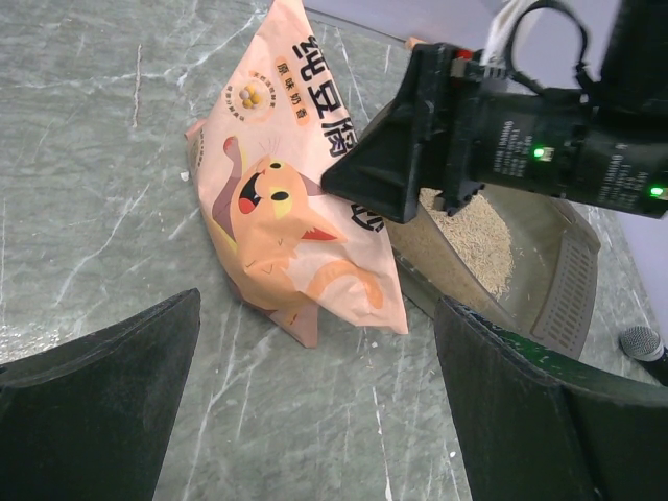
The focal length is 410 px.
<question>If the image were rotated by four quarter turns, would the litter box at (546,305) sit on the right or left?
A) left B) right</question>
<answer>B</answer>
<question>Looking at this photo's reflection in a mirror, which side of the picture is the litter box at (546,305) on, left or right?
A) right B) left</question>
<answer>B</answer>
